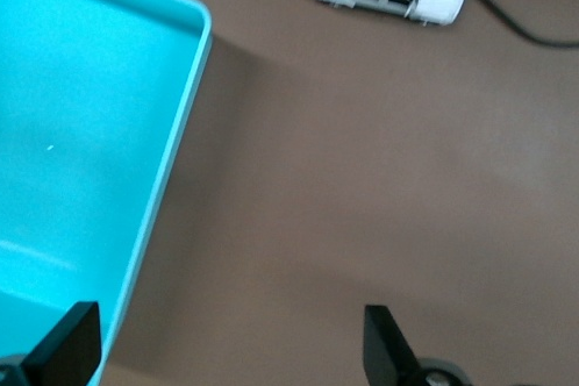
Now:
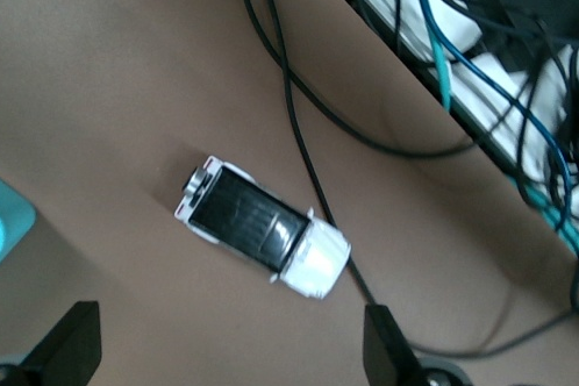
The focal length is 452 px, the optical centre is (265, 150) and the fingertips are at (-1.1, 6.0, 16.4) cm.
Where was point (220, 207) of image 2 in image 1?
out of view
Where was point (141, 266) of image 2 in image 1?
[301, 49]
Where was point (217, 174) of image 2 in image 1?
out of view
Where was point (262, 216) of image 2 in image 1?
out of view
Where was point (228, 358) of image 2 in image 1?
[393, 98]
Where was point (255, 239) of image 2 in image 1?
out of view
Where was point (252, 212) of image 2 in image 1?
out of view
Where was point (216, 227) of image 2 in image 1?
out of view
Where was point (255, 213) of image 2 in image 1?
out of view
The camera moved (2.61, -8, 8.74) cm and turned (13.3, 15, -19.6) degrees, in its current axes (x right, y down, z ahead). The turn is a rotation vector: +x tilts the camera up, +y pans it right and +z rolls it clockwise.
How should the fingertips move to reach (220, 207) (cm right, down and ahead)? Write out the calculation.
In image 1: out of view, so can't triangulate
Estimated depth ≈ 27.8 cm
Right of the camera = (x - centre x) · depth / focal length = (220 - 265) · 27.8 / 452 = -2.8 cm
Down from the camera = (y - centre y) · depth / focal length = (207 - 150) · 27.8 / 452 = 3.5 cm
From the fingertips = (right, down, depth) - fingertips = (-2.8, 3.5, 27.8) - (-1.1, 6.0, 16.4) = (-1.7, -2.5, 11.4) cm
Between the fingers? no
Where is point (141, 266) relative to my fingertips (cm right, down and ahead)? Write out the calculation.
In image 1: (301, 49)
Lens distortion: small
Without the rotation = (301, 49) rotated by (-13.3, -15, 19.6) degrees = (198, 151)
Parallax in y = 151 - 266 = -115 px
Pixels from centre = 151 - 150 = 1 px
Depth = (focal length · move down - pixels from centre · move ahead) / parallax = (452 · (-8) - 1 · 8.74) / (-115) = (-3616 - 8.74) / (-115) = -3624.74 / (-115) = 31.5 cm
Right of the camera ≈ -8.8 cm
Down from the camera ≈ 8.2 cm
From the fingertips = (right, down, depth) - fingertips = (-8.8, 8.2, 31.5) - (-1.1, 6.0, 16.4) = (-7.7, 2.2, 15.1) cm
Between the fingers? no
